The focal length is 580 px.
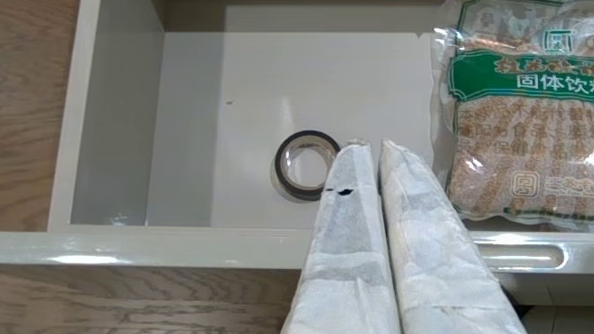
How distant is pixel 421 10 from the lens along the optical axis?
0.609 metres

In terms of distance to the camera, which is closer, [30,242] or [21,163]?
[30,242]

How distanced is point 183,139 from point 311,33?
0.173m

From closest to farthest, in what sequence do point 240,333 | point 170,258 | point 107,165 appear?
point 170,258, point 107,165, point 240,333

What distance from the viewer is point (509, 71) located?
0.545 metres

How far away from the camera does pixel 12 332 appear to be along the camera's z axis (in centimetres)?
94.8

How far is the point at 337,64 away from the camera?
602 mm

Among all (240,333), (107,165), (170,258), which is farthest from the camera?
(240,333)

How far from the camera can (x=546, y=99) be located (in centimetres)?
51.1

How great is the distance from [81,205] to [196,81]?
8.87 inches

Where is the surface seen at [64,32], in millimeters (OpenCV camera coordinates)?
(-433, -251, 1117)

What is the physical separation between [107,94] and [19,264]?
0.557ft

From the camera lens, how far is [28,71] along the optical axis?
1.097 metres

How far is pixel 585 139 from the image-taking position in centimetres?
48.0

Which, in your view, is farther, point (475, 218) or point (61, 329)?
point (61, 329)

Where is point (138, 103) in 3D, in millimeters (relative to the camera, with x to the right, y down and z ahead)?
(-145, -58, 544)

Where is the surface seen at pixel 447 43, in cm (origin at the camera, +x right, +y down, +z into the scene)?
(15.5, -12.5, 58.9)

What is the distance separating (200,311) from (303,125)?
1.556ft

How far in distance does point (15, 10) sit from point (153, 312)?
64.8 centimetres

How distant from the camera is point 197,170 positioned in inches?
22.67

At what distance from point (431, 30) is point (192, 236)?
38.5 centimetres

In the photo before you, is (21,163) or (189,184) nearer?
(189,184)

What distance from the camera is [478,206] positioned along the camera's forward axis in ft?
1.627
